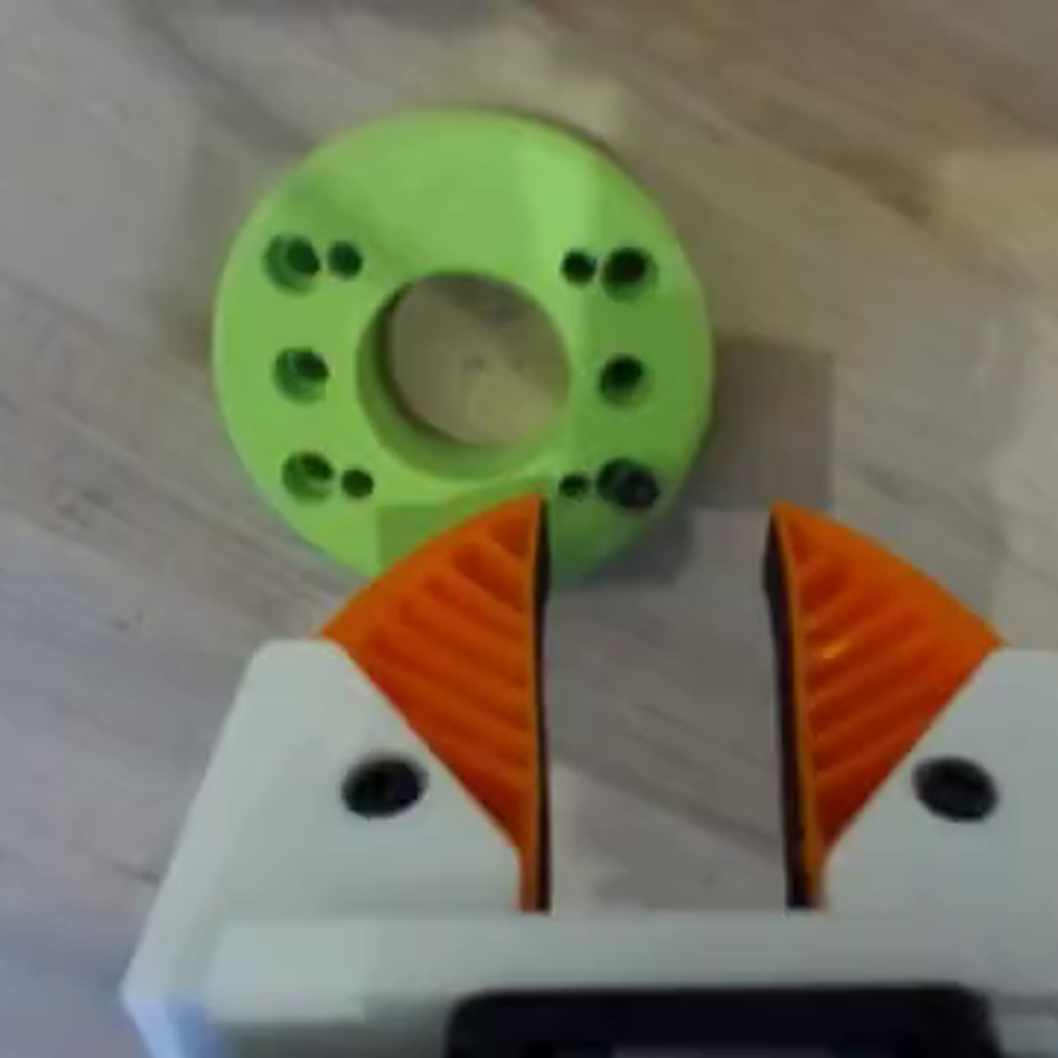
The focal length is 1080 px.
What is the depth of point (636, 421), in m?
0.191
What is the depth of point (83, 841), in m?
0.245
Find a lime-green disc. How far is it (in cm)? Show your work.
Position in the image: (448, 192)
Edges: (216, 343), (709, 343)
Size in the image = 709 - 216 = 493 px
Real size ≈ 8.4 cm
Depth = focal length × real size / size in the image = 1080 × 8.4 / 493 = 18.4 cm
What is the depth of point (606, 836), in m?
0.251
